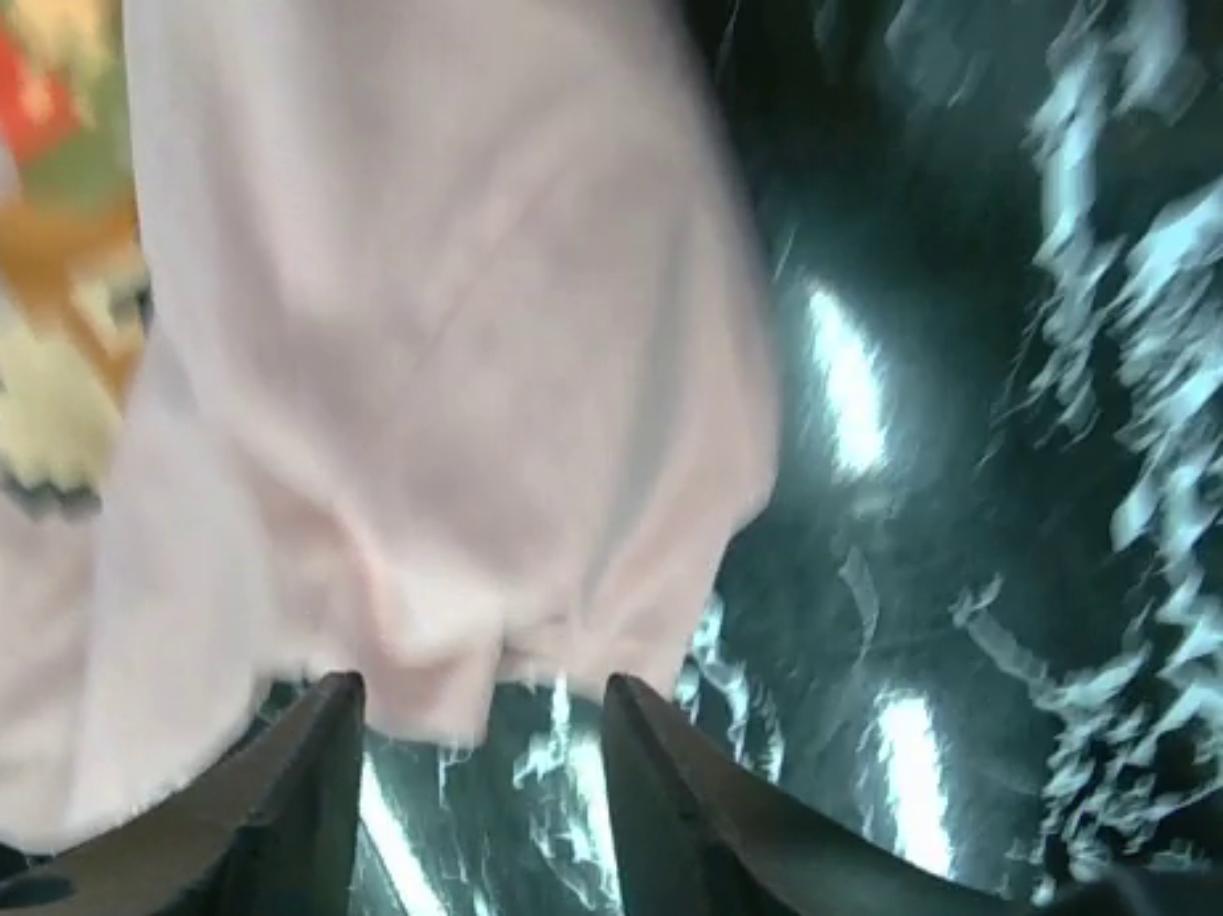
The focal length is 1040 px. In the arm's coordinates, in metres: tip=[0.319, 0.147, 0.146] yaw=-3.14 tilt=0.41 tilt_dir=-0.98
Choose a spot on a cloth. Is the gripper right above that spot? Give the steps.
Cloth: at (43, 446)
Going straight down, the gripper lands at: (584, 442)
Offset right in the picture: about -0.159 m
Offset up in the picture: about -0.027 m
Picture right, in the arm's axes = (cos(yaw), sin(yaw)) = (cos(-3.14), sin(-3.14)) = (-1.000, -0.002)
Picture up, in the arm's axes = (-sin(yaw), cos(yaw)) = (0.002, -1.000)
Move = offset right * picture right + offset up * picture up = -0.159 * (-1.000, -0.002) + (-0.027) * (0.002, -1.000) = (0.159, 0.027) m
Goal = tip + move = (0.319, 0.147) + (0.159, 0.027) = (0.478, 0.174) m
Distance to move = sqrt(0.159^2 + 0.027^2) = 0.161 m
Lined up (within 0.02 m)? 0.161 >= 0.02, so no
